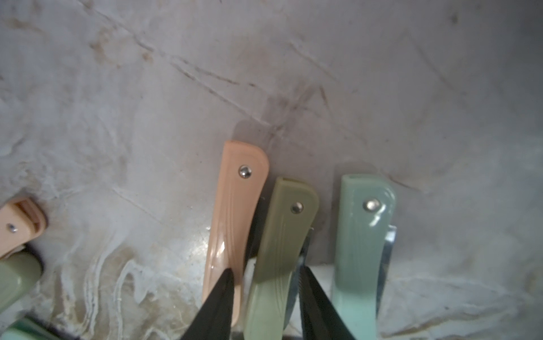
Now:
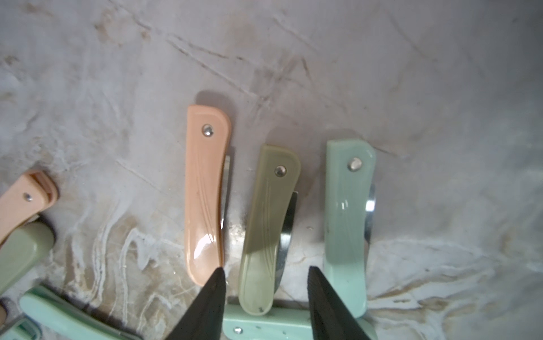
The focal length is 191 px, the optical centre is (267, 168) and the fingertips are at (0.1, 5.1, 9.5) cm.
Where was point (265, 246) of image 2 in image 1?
[275, 284]
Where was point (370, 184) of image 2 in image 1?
[388, 225]
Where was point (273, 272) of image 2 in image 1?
[283, 311]
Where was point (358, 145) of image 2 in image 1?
[376, 185]
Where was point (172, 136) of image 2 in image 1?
[175, 165]
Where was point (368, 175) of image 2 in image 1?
[386, 216]
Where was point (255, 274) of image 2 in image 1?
[264, 314]
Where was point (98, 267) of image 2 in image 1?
[90, 300]
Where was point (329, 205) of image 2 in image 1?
[341, 242]
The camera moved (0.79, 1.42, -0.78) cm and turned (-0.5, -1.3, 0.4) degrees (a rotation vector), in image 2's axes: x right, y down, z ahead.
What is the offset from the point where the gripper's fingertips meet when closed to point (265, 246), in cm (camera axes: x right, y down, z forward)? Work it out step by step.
Match in image 1: (275, 284)
Lens distortion: small
Corrected for the turn = (275, 284) rotated by (0.5, 1.3, -0.4) degrees = (280, 282)
Parallax in y = 282 − 246 = 36 px
Pixels from centre = 282 − 168 = 114 px
Depth = (focal length × move down − pixels from centre × move ahead) / parallax = (191 × 1.42 − 114 × (-0.78)) / 36 = (271.22 − (-88.92)) / 36 = 360.14 / 36 = 10.0 cm
Right of the camera ≈ -0.1 cm
Down from the camera ≈ 3.8 cm
From the fingertips = (right, down, depth) − fingertips = (-0.1, 3.8, 10.0) − (0.1, 5.1, 9.5) = (-0.2, -1.3, 0.5) cm
Is that point where the fingertips would close? maybe
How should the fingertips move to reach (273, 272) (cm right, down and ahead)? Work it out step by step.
Match in image 1: (283, 311)
Lens distortion: small
Corrected for the turn = (283, 311) rotated by (0.5, 1.3, -0.4) degrees = (288, 309)
Parallax in y = 309 − 272 = 37 px
Pixels from centre = 309 − 168 = 141 px
Depth = (focal length × move down − pixels from centre × move ahead) / parallax = (191 × 1.42 − 141 × (-0.78)) / 37 = (271.22 − (-109.98)) / 37 = 381.2 / 37 = 10.3 cm
Right of the camera ≈ 0.4 cm
Down from the camera ≈ 5.2 cm
From the fingertips = (right, down, depth) − fingertips = (0.4, 5.2, 10.3) − (0.1, 5.1, 9.5) = (0.3, 0.1, 0.8) cm
Is that point where the fingertips would close? maybe
